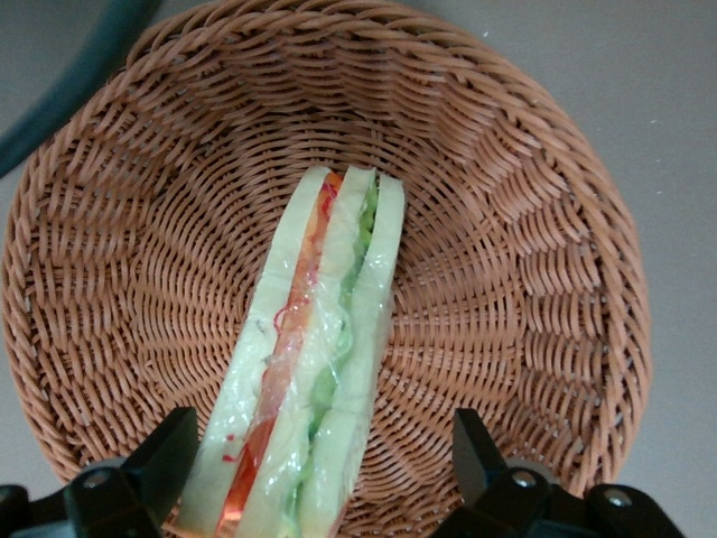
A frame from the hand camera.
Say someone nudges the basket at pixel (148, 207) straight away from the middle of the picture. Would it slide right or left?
left
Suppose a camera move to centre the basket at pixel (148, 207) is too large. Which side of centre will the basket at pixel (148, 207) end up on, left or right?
right
